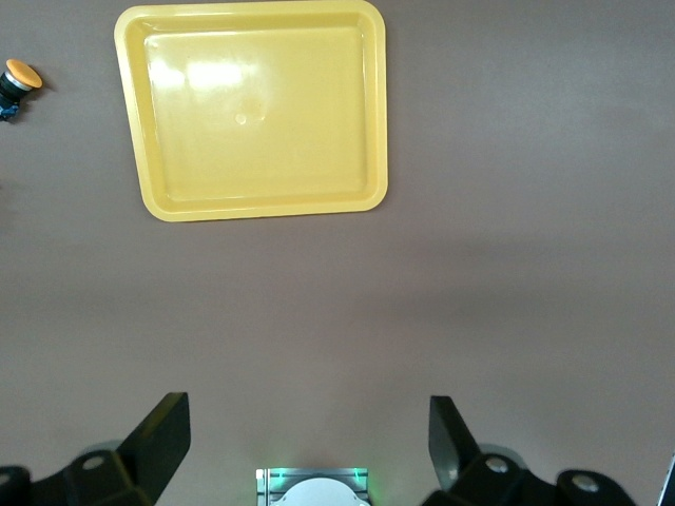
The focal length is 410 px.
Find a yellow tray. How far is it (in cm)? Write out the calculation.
Location: (256, 100)
Edges: (128, 114), (385, 106)
Size in the image = sqrt((385 - 128)^2 + (114 - 106)^2) = 257 px
True size ≈ 34.0 cm
Distance from the camera = focal length * true size / size in the image = 410 * 34.0 / 257 = 54.2 cm
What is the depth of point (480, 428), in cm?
71.5
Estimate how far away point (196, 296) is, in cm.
62.1
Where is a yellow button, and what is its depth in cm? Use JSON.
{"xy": [22, 73], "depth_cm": 50.3}
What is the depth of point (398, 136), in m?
0.577
